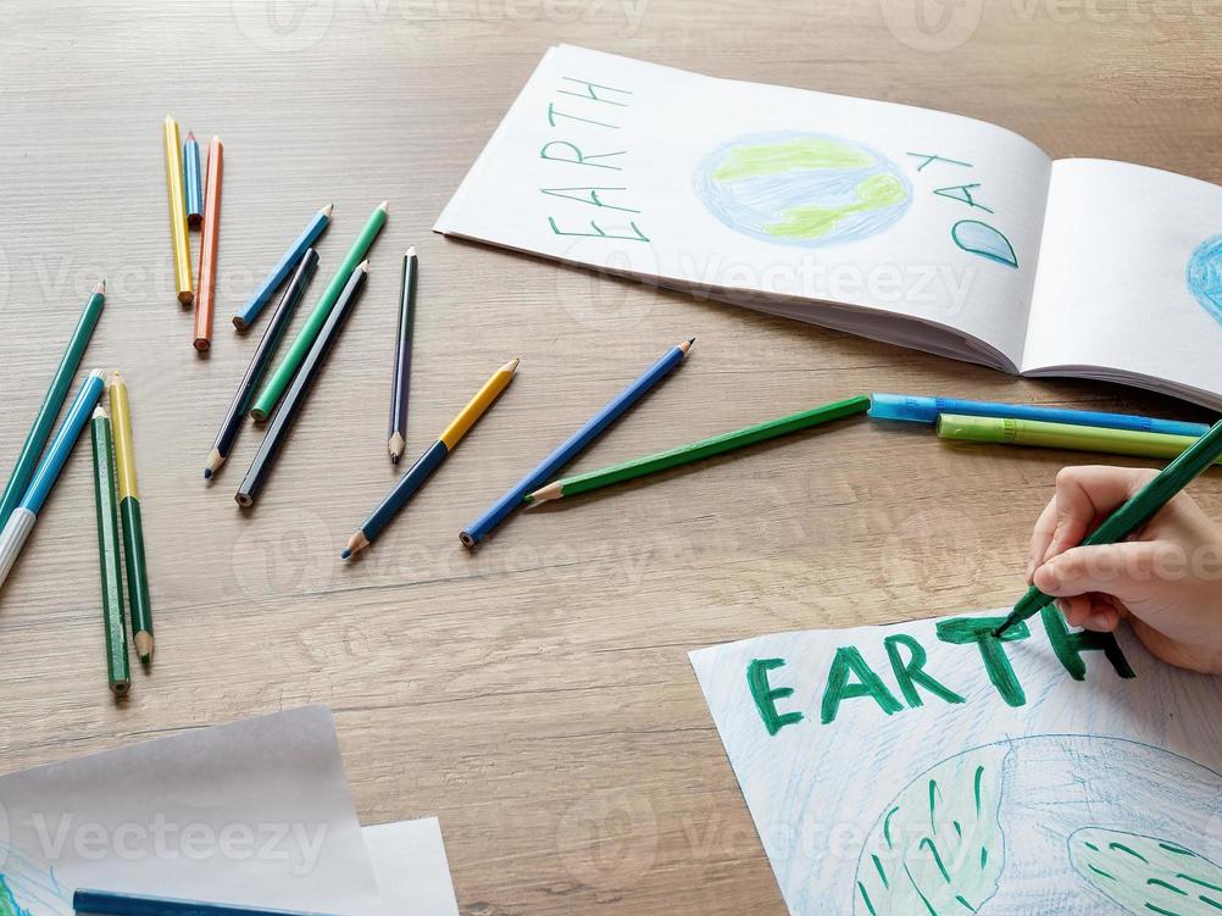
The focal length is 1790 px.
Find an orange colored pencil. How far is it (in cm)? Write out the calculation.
Pixel: (207, 249)
Edge pixels: (200, 351), (215, 137)
Apparent size = √((215 − 200)² + (351 − 137)²) = 215 px
Physical size ≈ 10.8 cm
Distance from the camera = focal length × physical size ÷ apparent size = 1790 × 10.8 ÷ 215 = 89.9 cm
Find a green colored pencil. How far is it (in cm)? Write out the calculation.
Pixel: (701, 449)
Edge pixels: (526, 499), (870, 401)
Apparent size = √((870 − 526)² + (499 − 401)²) = 358 px
Physical size ≈ 17.2 cm
Distance from the camera = focal length × physical size ÷ apparent size = 1790 × 17.2 ÷ 358 = 86.0 cm
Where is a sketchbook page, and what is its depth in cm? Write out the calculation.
Pixel: (768, 198)
Edge pixels: (484, 149), (1038, 246)
Apparent size = √((1038 − 484)² + (246 − 149)²) = 562 px
Physical size ≈ 31.0 cm
Distance from the camera = focal length × physical size ÷ apparent size = 1790 × 31.0 ÷ 562 = 98.7 cm
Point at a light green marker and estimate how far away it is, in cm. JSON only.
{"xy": [1095, 439], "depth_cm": 89.9}
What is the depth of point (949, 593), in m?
0.831
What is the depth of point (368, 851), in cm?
71.3
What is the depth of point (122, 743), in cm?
73.8
